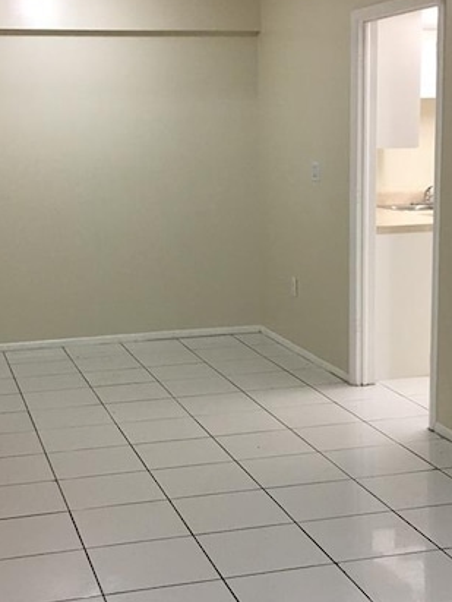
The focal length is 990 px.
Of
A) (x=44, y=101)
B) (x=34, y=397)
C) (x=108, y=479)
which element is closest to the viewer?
(x=108, y=479)

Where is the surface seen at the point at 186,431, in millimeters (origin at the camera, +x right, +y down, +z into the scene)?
(-183, 604, 4593)

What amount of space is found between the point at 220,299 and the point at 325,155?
1541 millimetres

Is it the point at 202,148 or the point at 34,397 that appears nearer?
the point at 34,397

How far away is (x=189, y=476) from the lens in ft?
13.0

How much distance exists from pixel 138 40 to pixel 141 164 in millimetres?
772

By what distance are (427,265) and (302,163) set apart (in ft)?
3.31

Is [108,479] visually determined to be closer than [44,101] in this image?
Yes

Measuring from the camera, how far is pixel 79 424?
15.5 ft

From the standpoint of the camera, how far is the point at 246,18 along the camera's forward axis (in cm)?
638

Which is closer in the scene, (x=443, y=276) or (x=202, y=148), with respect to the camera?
(x=443, y=276)

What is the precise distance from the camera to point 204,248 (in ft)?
21.5

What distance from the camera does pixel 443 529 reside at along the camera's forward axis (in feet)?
11.2

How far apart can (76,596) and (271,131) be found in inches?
154

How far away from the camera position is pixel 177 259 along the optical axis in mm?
6533

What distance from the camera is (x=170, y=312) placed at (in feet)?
21.6

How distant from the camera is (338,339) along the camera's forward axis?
5.49 metres

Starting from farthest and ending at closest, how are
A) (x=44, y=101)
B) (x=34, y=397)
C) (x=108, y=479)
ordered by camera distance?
1. (x=44, y=101)
2. (x=34, y=397)
3. (x=108, y=479)

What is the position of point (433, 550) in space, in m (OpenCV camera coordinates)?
(0.68, 0.82, 3.26)

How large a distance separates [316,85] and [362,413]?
1889 mm

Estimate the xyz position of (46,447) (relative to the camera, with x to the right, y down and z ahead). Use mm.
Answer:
(-793, 646, 4372)

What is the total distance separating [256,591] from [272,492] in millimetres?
828

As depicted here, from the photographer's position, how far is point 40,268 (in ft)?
20.7
